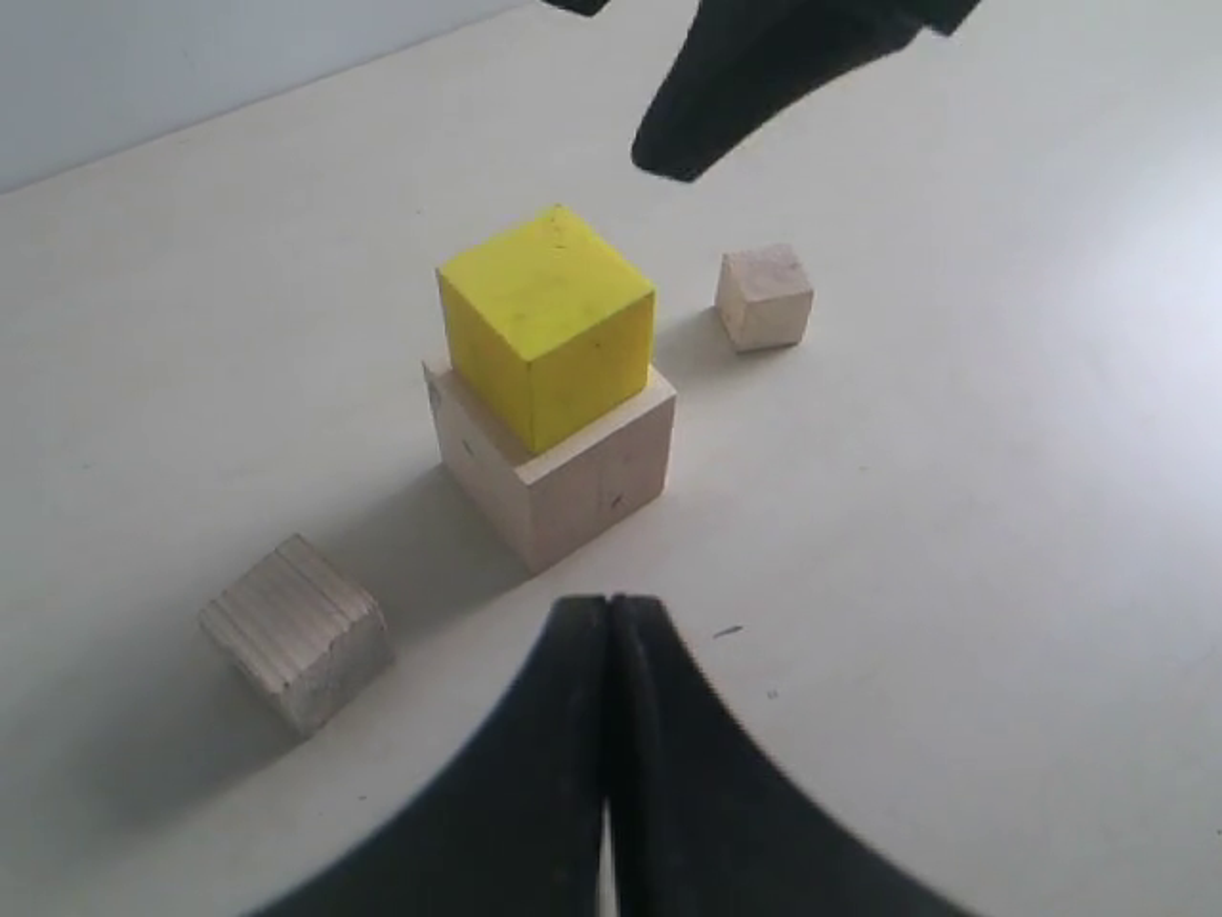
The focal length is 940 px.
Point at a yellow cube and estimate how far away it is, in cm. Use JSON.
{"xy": [548, 314], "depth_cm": 33.9}
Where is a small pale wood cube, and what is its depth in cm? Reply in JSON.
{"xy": [302, 631], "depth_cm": 35.9}
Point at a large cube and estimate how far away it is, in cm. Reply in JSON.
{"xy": [548, 501], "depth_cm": 38.6}
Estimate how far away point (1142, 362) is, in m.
0.514
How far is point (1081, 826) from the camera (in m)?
0.370
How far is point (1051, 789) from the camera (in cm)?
37.9
